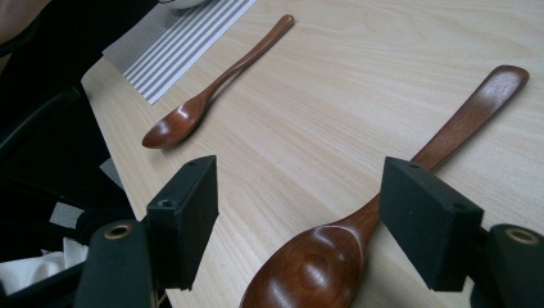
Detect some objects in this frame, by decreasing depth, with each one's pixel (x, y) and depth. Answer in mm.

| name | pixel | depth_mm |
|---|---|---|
| striped placemat | [166, 42] | 404 |
| black chair | [44, 163] | 403 |
| brown wooden spoon | [176, 126] | 248 |
| brown wooden spoon | [322, 266] | 133 |

